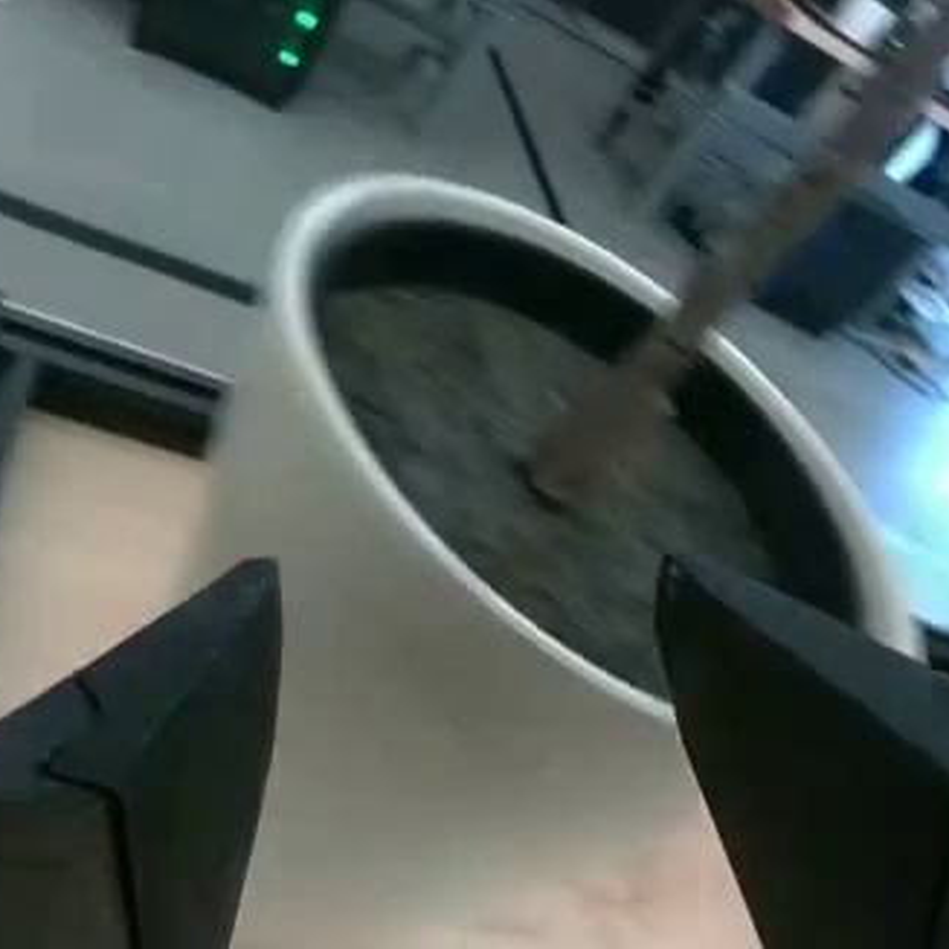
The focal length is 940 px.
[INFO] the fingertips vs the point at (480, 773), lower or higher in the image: Higher.
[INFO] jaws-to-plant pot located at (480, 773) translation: Right: 0.4 cm / down: 3.8 cm / forward: 1.6 cm.
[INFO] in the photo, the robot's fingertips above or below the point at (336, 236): Below.
